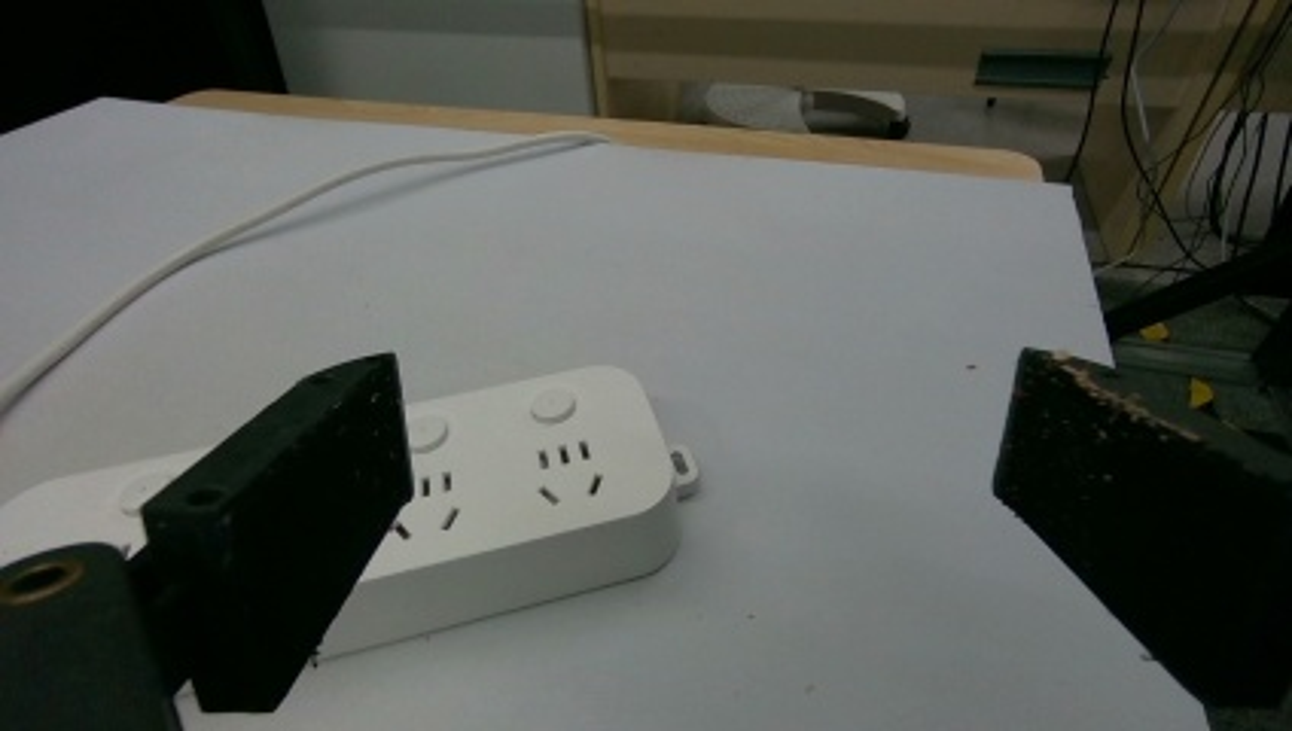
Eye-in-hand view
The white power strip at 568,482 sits 7.6 inches from the camera.
